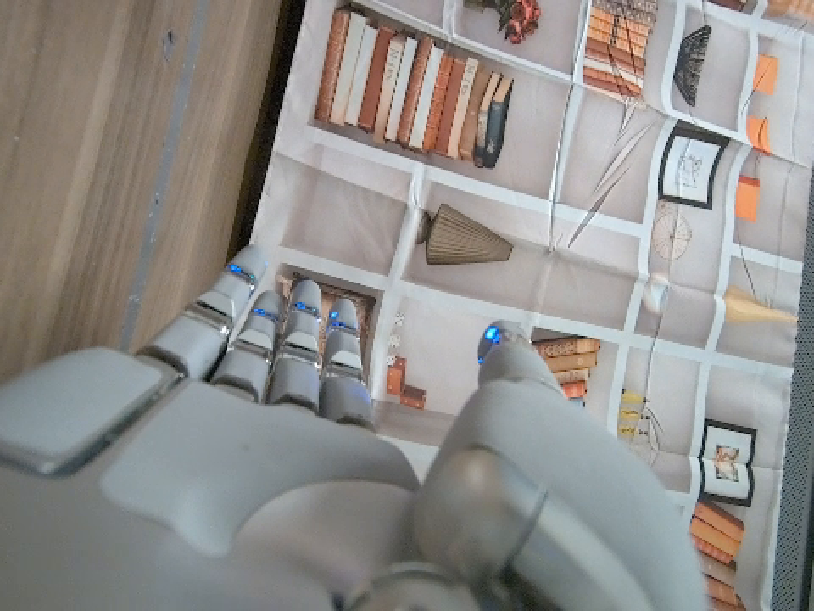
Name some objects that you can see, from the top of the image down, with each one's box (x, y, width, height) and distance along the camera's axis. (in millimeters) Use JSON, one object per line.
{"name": "brown wooden panel", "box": [132, 0, 148, 346], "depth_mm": 340}
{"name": "brown wooden panel", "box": [47, 2, 150, 353], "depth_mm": 206}

